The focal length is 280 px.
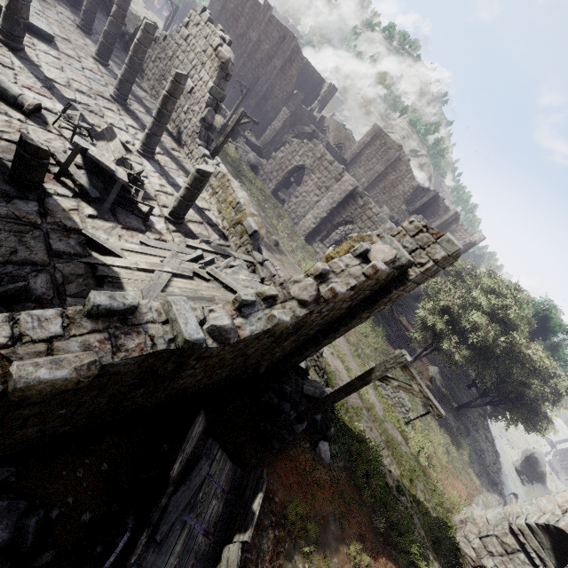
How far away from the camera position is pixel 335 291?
581 centimetres

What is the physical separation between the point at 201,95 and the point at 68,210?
927 centimetres

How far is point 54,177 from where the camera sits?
23.8ft

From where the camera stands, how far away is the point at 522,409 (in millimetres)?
21031

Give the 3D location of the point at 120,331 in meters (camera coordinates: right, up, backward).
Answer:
(-2.09, -0.61, -3.63)

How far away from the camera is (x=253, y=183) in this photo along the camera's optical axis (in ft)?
78.9

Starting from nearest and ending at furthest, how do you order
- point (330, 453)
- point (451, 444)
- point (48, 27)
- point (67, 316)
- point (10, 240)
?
1. point (67, 316)
2. point (10, 240)
3. point (330, 453)
4. point (48, 27)
5. point (451, 444)

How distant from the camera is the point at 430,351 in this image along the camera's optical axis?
2097 cm

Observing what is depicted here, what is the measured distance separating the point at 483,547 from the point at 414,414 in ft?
19.6

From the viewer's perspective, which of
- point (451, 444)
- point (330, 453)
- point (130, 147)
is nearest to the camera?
point (330, 453)

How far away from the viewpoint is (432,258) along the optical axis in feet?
22.5

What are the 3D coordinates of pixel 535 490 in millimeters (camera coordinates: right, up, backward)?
(29734, -24385, -33562)

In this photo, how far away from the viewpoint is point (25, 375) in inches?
110

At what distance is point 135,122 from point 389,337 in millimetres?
21470

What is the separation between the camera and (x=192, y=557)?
4.69 m

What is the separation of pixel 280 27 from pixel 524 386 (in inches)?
1867

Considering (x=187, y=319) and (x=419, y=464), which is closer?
(x=187, y=319)

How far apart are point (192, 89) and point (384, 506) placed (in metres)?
19.0

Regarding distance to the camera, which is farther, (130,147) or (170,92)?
(130,147)

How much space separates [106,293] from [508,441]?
61.5 m

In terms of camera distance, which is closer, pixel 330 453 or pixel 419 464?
pixel 330 453

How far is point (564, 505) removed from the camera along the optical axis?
1039 cm

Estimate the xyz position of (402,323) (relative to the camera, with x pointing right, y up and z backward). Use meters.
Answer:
(12.99, -4.33, -31.14)
